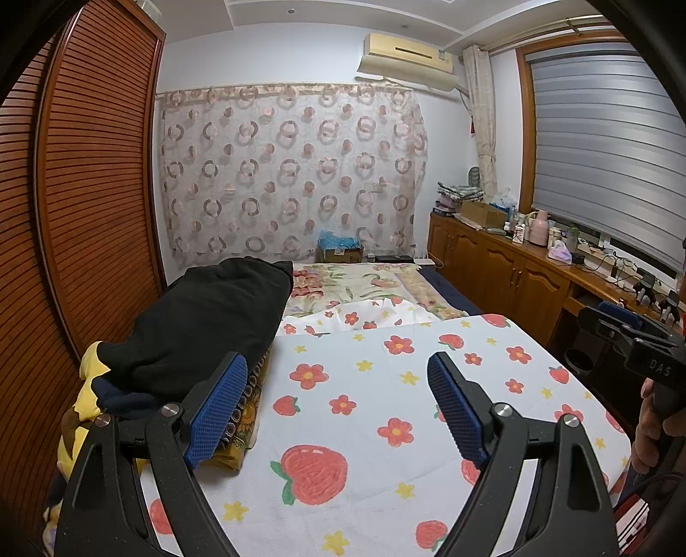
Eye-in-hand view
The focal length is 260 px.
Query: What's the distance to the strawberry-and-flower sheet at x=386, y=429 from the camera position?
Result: 28.3 centimetres
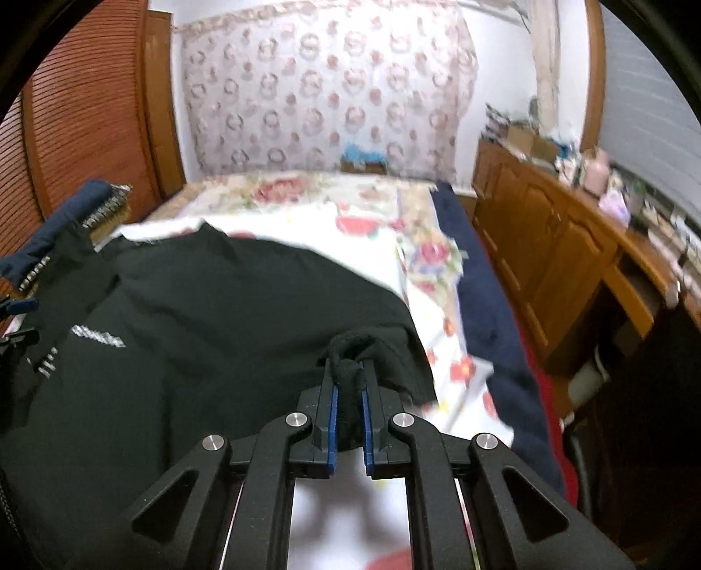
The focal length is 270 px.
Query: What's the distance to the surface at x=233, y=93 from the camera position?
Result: 149.6 centimetres
